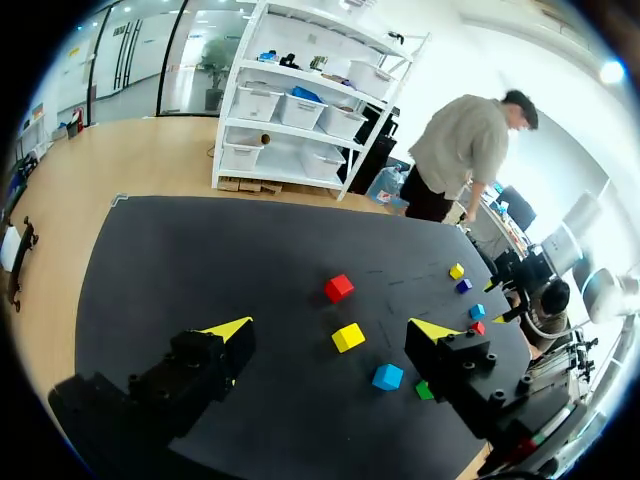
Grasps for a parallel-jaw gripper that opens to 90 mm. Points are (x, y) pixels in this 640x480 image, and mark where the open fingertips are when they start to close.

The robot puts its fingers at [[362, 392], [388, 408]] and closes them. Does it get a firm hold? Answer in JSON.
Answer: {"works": false, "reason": "misses"}

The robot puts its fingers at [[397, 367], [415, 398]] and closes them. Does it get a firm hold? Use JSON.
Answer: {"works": false, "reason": "slips"}

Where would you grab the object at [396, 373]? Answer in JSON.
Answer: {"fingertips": [[373, 361], [392, 396]]}

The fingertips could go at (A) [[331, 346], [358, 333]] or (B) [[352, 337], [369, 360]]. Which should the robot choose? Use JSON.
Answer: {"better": "A", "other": "finger_hits_object"}

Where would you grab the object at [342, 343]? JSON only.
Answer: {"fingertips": [[336, 323], [353, 356]]}

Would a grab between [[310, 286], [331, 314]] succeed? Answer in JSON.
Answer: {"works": false, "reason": "misses"}

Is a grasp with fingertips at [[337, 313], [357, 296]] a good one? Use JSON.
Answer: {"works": false, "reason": "slips"}

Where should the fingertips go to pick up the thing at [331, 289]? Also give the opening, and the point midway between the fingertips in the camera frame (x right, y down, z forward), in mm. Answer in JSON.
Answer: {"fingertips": [[326, 278], [346, 304]], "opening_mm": 55, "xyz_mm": [11, 77, 338]}

